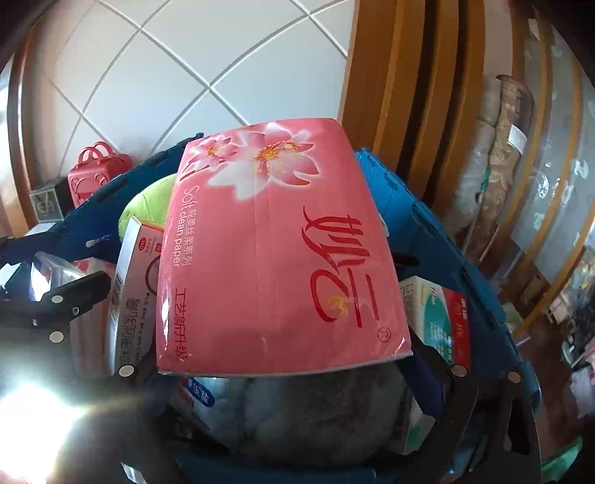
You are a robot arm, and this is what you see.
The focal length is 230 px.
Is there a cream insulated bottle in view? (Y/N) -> N
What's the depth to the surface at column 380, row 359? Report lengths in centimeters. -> 6.1cm
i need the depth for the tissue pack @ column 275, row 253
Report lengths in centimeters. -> 7.6cm
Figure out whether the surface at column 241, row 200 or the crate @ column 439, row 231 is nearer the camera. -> the surface at column 241, row 200
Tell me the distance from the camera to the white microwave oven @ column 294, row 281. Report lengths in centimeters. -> There isn't a white microwave oven in this view.
